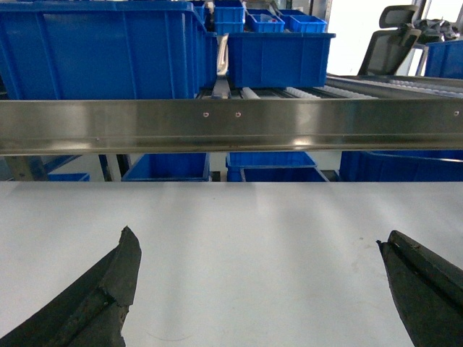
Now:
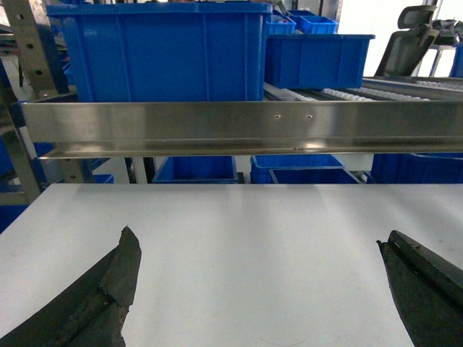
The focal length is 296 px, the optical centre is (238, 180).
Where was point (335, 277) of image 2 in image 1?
[243, 274]
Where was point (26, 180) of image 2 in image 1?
out of view
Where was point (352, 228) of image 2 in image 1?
[278, 226]
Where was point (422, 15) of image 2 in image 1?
[403, 14]
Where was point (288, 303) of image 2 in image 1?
[187, 298]
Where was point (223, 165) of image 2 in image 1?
[200, 163]
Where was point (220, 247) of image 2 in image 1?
hidden
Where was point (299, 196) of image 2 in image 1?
[236, 193]
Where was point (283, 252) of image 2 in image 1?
[200, 249]
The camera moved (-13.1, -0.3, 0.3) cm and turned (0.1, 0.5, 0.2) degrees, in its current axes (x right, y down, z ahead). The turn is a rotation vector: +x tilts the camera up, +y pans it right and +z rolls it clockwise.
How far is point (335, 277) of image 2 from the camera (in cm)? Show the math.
In image 1: (243, 274)
Lens distortion: small
Corrected for the turn = (243, 274) rotated by (-0.1, -0.5, -0.2) degrees = (241, 275)
Disparity in x = 241 − 335 = -94 px
Pixels from centre = 241 − 238 = 3 px
Depth = (focal length × move right − pixels from centre × move ahead) ÷ disparity = (296 × (-13.1) − 3 × 0.3) ÷ (-94) = (-3877.6 − 0.9) ÷ (-94) = -3878.5 ÷ (-94) = 41.3 cm
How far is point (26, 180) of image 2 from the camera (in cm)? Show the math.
In image 1: out of view, so can't triangulate
Depth by eye ≈ 68.7 cm
